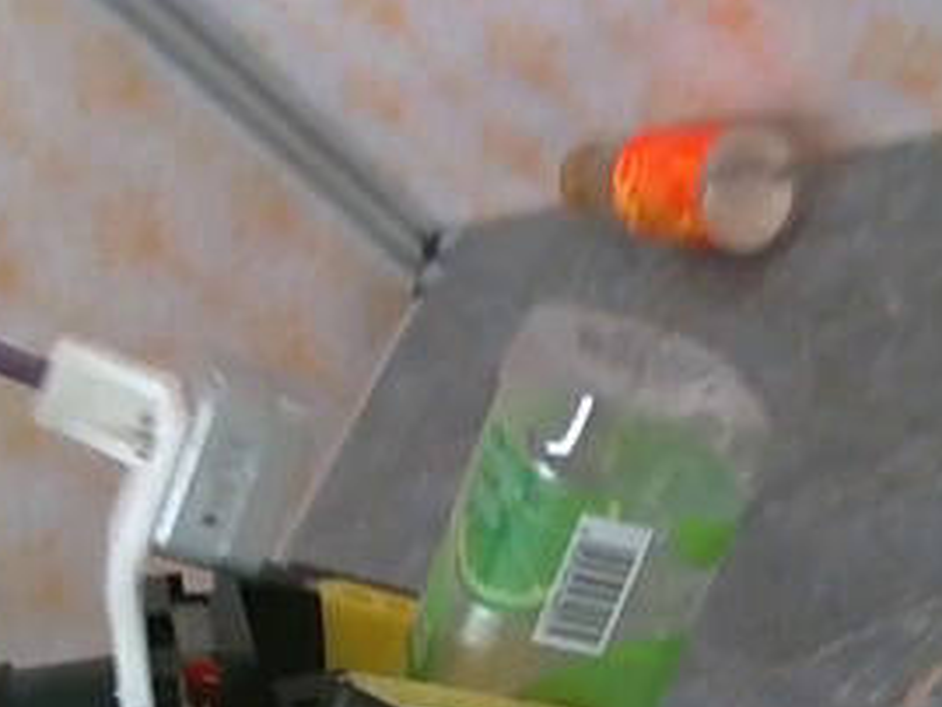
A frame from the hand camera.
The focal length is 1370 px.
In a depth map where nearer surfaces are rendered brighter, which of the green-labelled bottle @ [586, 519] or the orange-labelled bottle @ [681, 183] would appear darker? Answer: the orange-labelled bottle
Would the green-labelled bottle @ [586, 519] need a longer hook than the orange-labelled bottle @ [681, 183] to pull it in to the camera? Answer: no
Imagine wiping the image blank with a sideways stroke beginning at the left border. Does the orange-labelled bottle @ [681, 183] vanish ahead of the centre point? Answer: no
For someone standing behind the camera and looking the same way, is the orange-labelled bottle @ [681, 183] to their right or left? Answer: right
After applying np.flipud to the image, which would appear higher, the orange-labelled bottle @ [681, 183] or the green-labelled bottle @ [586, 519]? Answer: the green-labelled bottle
